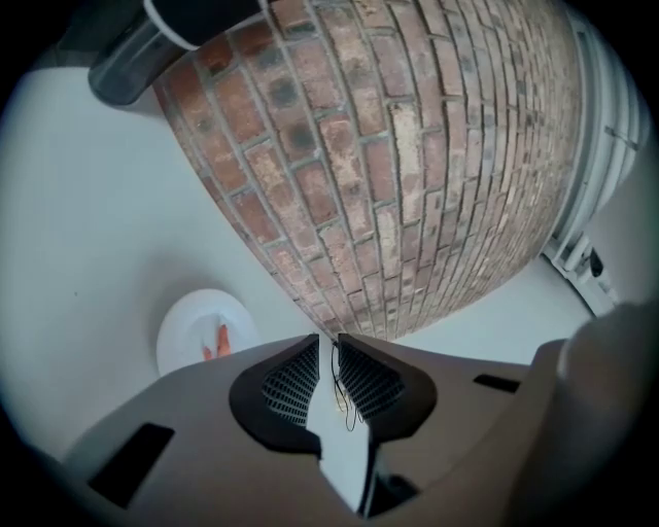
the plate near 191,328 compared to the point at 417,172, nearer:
the plate near 191,328
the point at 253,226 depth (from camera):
260 millimeters
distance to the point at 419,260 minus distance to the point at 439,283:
-108 millimeters
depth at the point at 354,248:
332 millimeters
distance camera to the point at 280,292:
360 millimeters
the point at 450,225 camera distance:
331 millimeters
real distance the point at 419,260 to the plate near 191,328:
486 millimeters
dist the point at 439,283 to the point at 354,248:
410 millimeters
